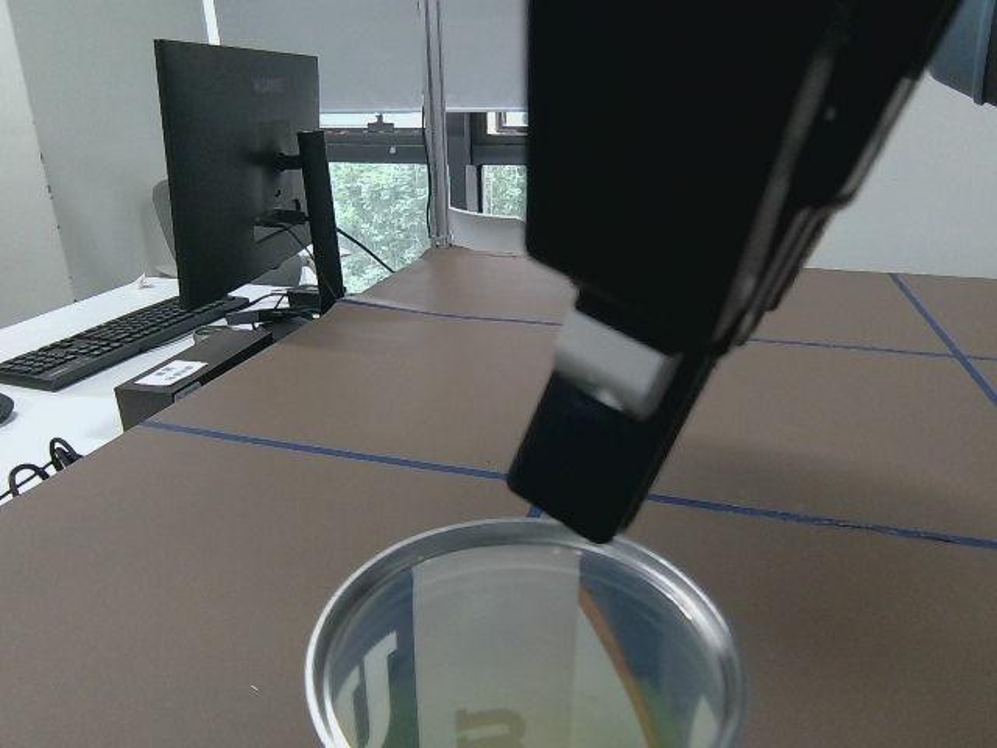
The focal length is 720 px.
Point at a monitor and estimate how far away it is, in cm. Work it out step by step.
Position in the image: (246, 164)
Opposite edges: (237, 49), (259, 277)
Size in the image = √((259 − 237)² + (277 − 49)²) = 229 px
Physical size ≈ 31.0 cm
Distance = focal length × physical size ÷ size in the image = 720 × 31.0 ÷ 229 = 97.5 cm
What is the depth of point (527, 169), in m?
0.098
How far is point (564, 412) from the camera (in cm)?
13.4
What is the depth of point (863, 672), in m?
0.398
